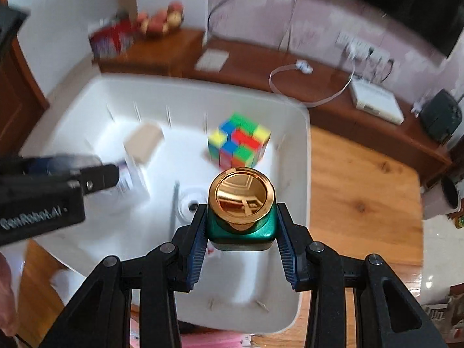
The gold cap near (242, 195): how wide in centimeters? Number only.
3.2

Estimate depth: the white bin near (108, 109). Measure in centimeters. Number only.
27.1

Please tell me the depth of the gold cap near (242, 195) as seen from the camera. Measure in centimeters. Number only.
10.0

